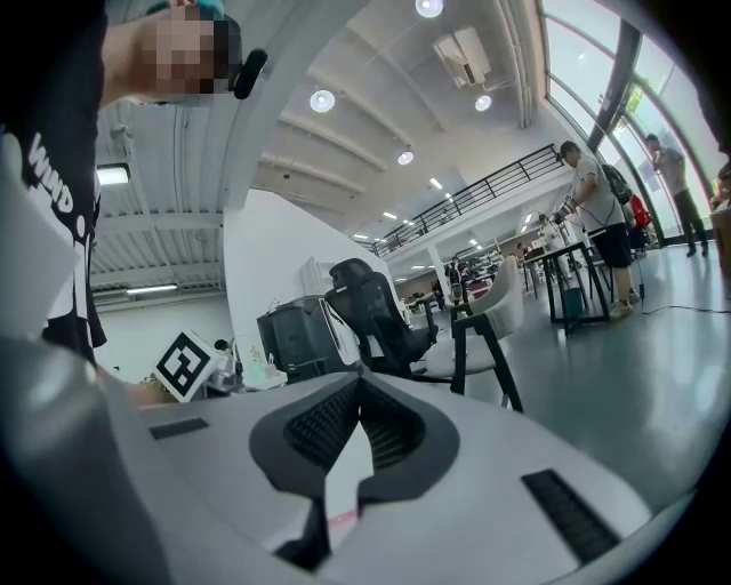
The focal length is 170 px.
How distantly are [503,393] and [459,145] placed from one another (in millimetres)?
6891

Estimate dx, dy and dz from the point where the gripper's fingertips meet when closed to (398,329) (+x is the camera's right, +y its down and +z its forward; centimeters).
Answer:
(21.2, 20.2, 93.0)

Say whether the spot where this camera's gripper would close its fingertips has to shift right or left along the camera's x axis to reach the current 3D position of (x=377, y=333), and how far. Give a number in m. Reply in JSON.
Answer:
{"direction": "right", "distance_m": 0.087}

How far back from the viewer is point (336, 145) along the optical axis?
15.282 ft

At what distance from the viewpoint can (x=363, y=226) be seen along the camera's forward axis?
7724mm

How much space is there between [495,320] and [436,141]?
22.564 feet

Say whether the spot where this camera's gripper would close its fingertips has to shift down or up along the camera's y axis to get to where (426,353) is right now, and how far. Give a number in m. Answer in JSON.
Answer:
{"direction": "down", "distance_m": 0.298}

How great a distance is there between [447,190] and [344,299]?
754.4 cm

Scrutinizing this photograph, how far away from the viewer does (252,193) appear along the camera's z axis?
2850mm

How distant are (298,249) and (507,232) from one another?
289.34 inches

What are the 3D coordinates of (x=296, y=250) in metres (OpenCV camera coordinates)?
(-1.312, -0.720, 3.137)

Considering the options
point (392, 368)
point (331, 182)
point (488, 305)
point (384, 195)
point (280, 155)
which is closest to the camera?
point (488, 305)

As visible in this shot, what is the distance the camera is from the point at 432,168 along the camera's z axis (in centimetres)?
533.0

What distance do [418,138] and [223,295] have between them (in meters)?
7.681

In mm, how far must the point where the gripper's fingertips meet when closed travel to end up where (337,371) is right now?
1676

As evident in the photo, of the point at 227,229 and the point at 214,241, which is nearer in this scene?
the point at 227,229

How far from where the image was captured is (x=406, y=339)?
1.024m

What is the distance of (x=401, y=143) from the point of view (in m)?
4.970

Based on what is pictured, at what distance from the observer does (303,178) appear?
17.541 feet

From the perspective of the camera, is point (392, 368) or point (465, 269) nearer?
point (392, 368)

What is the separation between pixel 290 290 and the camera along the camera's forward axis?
9.212 feet

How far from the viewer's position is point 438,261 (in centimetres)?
543.0

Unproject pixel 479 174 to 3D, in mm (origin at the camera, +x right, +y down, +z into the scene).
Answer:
(3866, -3862, 4569)

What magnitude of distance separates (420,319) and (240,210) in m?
5.354

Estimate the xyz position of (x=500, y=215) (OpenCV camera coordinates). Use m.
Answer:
(4.301, -2.309, 4.382)

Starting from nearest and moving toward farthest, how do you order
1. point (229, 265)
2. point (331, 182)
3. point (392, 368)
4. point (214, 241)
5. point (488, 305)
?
point (488, 305) → point (392, 368) → point (229, 265) → point (214, 241) → point (331, 182)

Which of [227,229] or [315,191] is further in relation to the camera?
[315,191]
